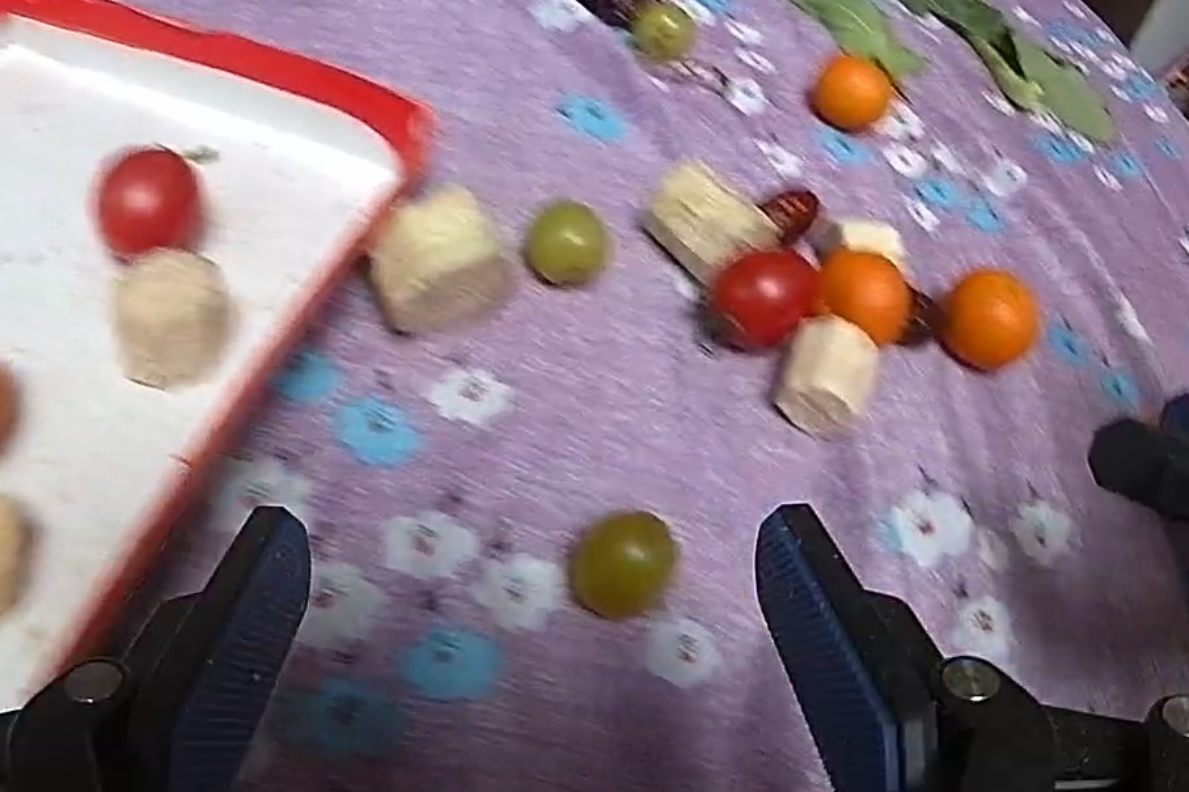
(1) If the tomato at <146, 203> were pushed sideways toward the image's nearest edge, would it go right or left?
Solution: left
(2) If a plate must go to the left of both the tomato at <146, 203> and the green round fruit at <625, 558> in the image, which one must it go beside, the green round fruit at <625, 558> or the tomato at <146, 203>?
Solution: the tomato
